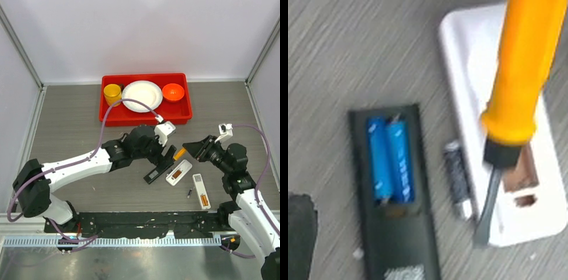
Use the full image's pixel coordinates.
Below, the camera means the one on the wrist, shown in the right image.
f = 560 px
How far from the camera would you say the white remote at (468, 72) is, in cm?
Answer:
It's 30.1 cm away.
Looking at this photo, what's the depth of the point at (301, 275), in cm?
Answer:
It's about 13.9 cm away.
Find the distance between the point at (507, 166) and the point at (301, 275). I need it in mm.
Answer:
Straight line: 76 mm.
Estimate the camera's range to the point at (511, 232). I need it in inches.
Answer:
Maybe 11.5 in.
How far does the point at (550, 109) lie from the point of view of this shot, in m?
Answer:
About 0.320 m from the camera.
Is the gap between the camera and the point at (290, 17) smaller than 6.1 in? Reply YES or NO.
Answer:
NO
